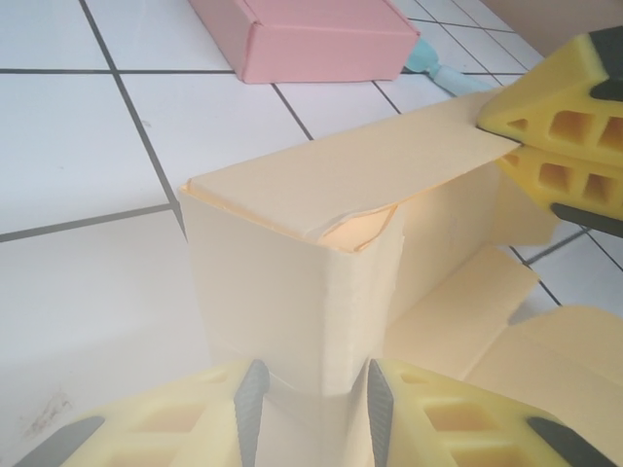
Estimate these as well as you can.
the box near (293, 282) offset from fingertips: 0.5 cm left, then 3.0 cm up, then 0.4 cm back
